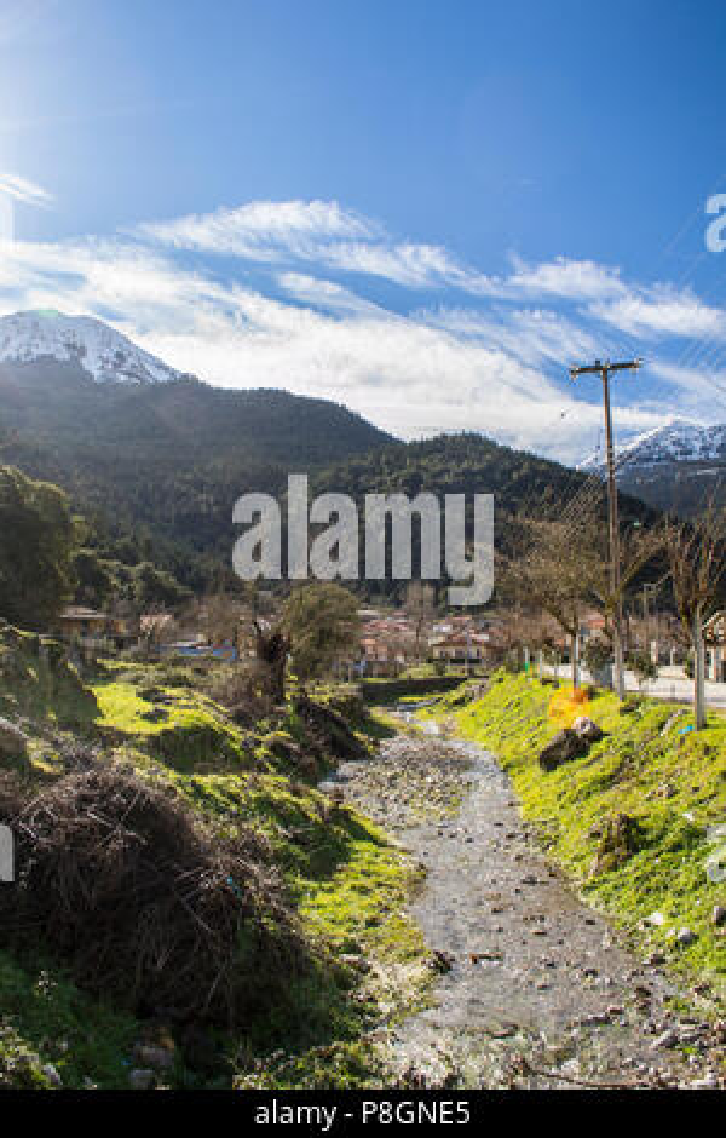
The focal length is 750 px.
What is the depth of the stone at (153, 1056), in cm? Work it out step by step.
Endpoints: (136, 1053), (174, 1061)
Physical size ≈ 35.6 cm
Apparent size = √((174 − 136)² + (1061 − 1053)²) = 39 px
Distance = focal length × physical size ÷ apparent size = 750 × 35.6 ÷ 39 = 684.6 cm
